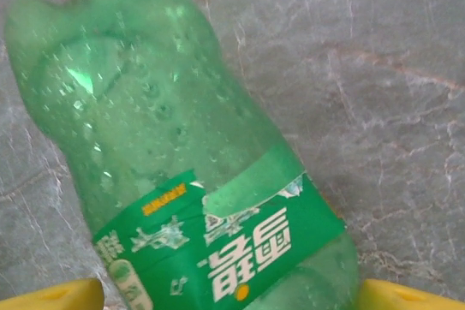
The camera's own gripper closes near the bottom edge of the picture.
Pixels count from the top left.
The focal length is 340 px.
Work out how far the gripper fingertips are from the green bottle @ column 229, row 259.
Roughly 0.03 m.
Measure the sideways offset of the label @ column 187, row 266 from the jaws.
Left by 0.01 m.
